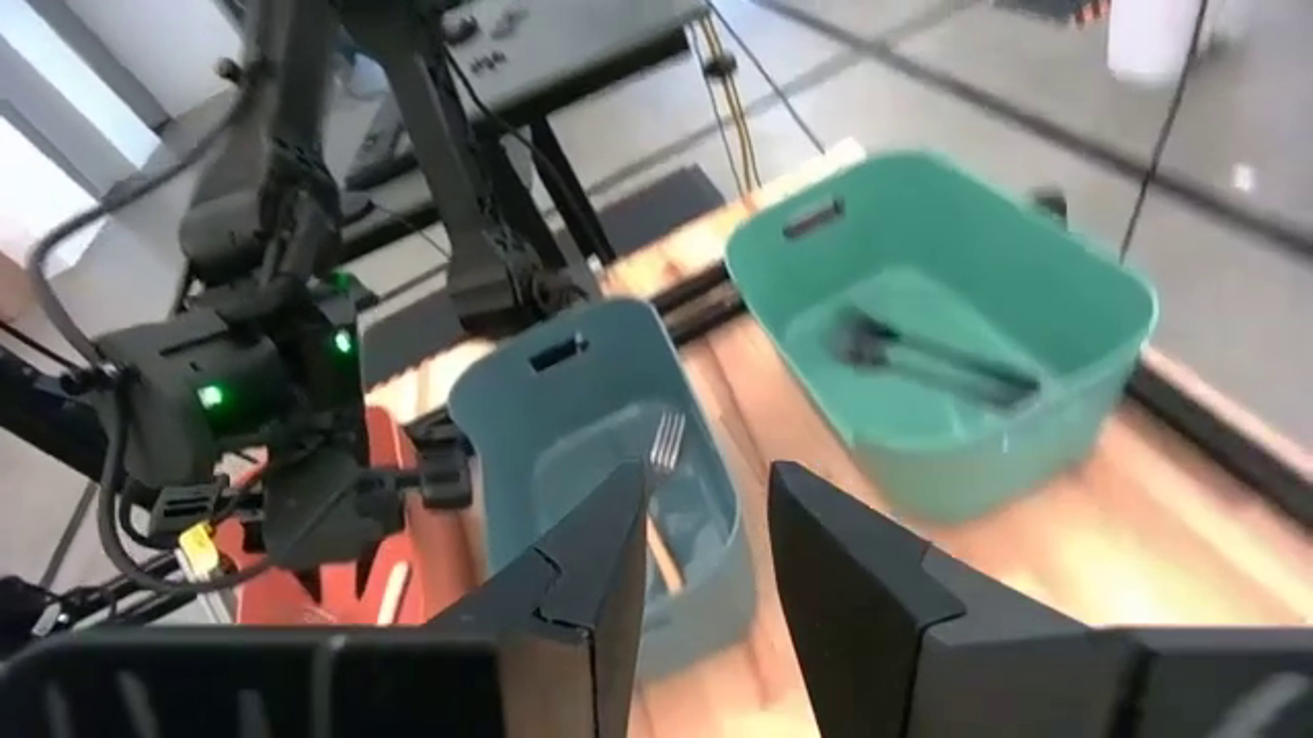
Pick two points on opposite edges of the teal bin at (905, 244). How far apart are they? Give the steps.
Physical size ≈ 27.9 cm
Opposite edges: (858, 166), (1066, 466)
Apparent size = √((1066 − 858)² + (466 − 166)²) = 365 px
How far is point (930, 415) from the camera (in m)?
0.50
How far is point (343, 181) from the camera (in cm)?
108.6
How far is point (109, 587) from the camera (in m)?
0.69
